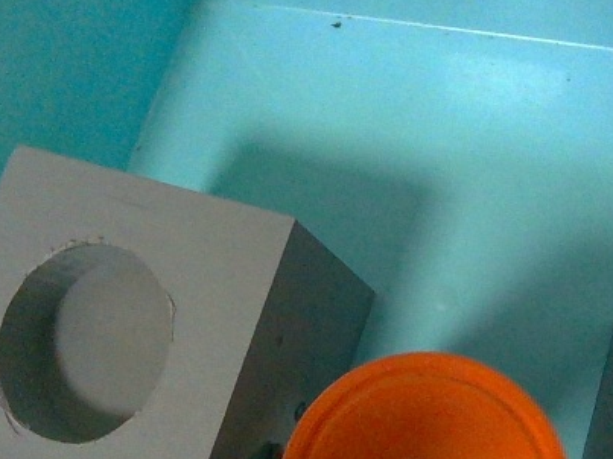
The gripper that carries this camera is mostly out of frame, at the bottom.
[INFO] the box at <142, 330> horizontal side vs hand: left
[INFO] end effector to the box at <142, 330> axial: 6.2 centimeters
